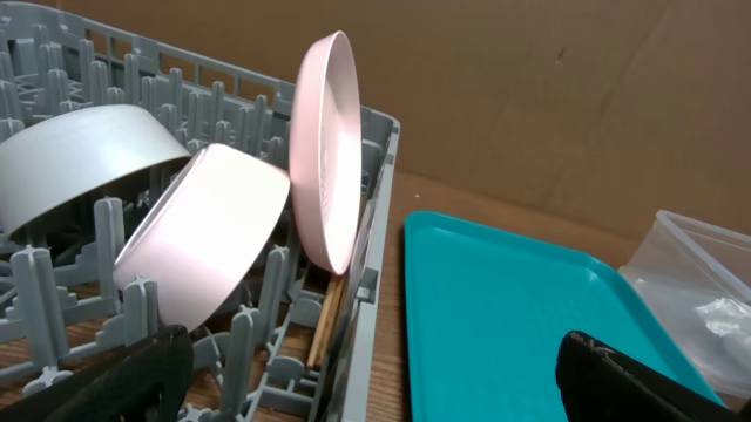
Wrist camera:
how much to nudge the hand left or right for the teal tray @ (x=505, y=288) 0.141 meters to the right.
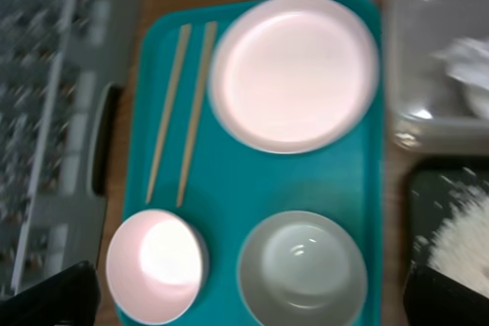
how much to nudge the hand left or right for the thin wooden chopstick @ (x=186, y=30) 0.088 meters to the left.
